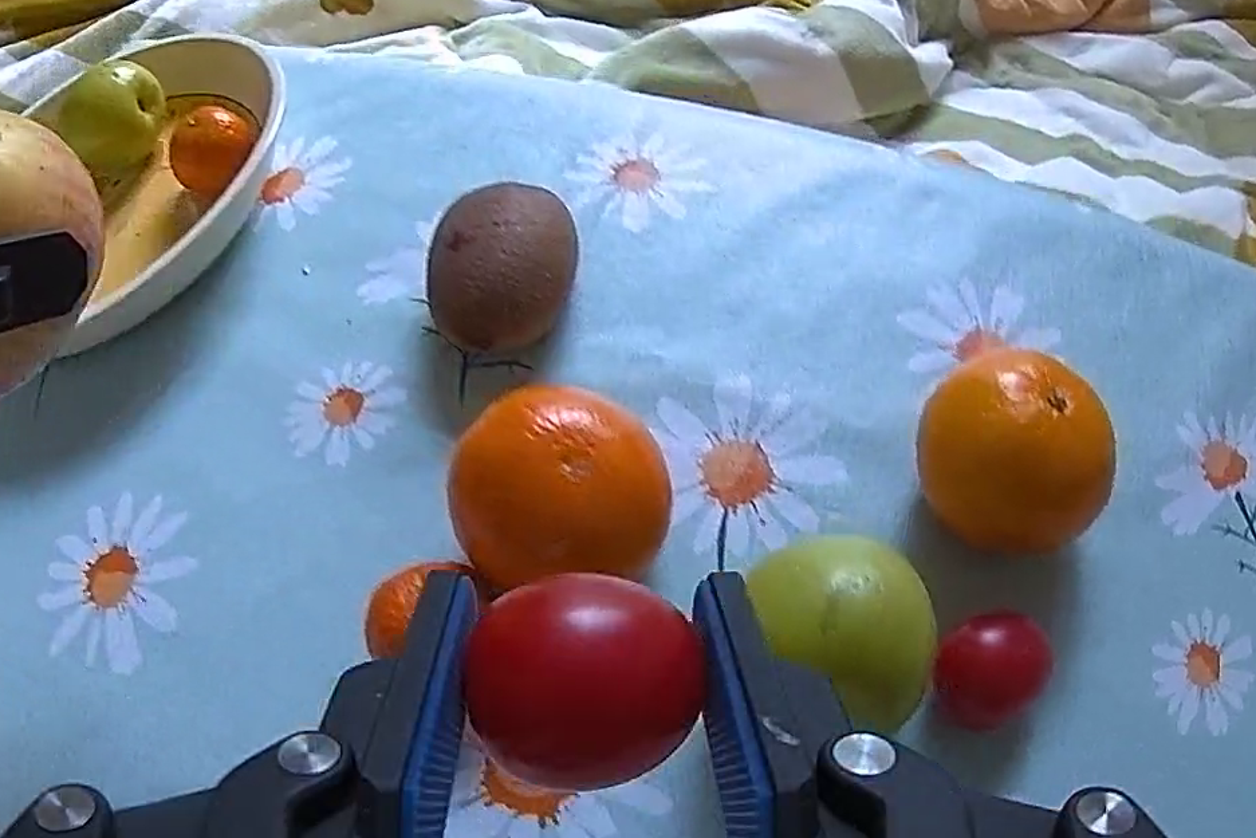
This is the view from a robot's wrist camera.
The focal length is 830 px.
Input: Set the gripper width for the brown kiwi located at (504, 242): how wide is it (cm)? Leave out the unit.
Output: 4.7
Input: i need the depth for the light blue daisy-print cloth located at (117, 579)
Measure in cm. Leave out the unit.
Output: 24.1
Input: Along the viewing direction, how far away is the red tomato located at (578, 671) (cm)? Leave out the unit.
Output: 9.9
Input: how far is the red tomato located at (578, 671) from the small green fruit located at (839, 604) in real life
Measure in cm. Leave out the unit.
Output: 8.9
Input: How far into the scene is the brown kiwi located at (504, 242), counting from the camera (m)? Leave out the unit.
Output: 0.254
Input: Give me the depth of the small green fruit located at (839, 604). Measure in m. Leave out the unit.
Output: 0.168
